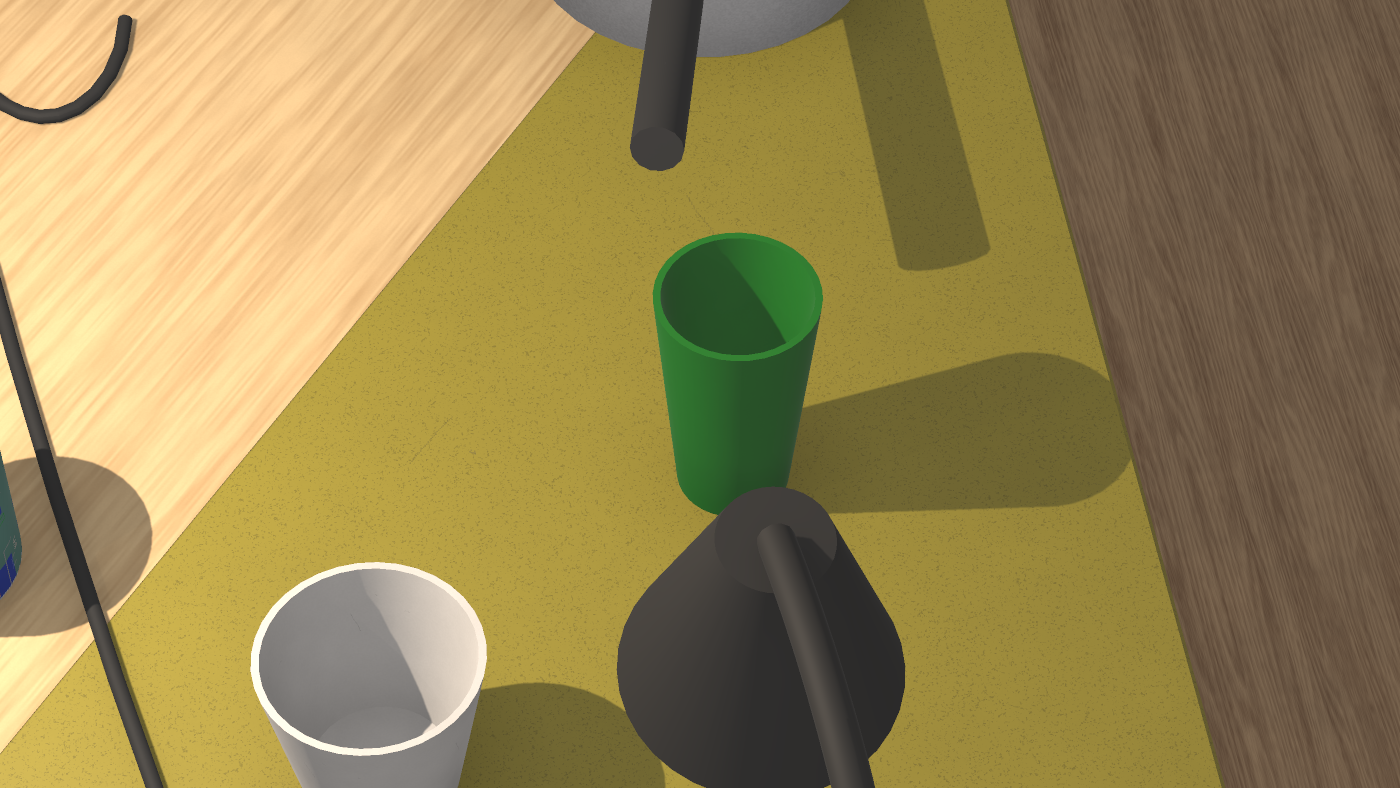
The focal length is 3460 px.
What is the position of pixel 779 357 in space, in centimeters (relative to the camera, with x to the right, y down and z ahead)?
(3.1, -1.4, 133.3)

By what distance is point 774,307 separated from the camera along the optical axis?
4.555 ft

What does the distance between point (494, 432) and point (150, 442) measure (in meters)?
0.14

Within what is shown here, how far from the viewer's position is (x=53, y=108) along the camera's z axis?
1555mm

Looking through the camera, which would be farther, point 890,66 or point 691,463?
point 890,66

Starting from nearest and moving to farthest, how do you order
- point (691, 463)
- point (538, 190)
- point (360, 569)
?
point (360, 569) < point (691, 463) < point (538, 190)

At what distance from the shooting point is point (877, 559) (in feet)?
4.62

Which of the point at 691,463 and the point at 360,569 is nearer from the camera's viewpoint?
the point at 360,569

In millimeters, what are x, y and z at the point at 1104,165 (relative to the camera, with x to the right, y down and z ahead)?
(329, -186, 2818)

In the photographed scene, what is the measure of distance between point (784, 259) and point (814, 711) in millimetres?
337

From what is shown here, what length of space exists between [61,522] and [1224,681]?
127.1cm

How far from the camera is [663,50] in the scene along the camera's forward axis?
1428mm

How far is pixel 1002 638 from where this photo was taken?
4.537 ft

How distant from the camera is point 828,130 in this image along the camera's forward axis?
1.56 m

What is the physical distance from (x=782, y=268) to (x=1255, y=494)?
1.30 meters

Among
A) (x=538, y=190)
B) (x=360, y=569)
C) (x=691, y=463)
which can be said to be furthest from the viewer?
(x=538, y=190)

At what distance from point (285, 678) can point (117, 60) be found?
38.7 centimetres

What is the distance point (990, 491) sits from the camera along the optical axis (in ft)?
4.69

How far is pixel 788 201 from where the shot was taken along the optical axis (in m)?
1.53

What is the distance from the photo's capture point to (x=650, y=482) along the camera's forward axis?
143.1cm

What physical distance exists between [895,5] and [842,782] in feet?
2.09

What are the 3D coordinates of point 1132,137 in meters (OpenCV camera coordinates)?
(0.354, -0.210, 2.838)

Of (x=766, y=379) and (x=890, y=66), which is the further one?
(x=890, y=66)
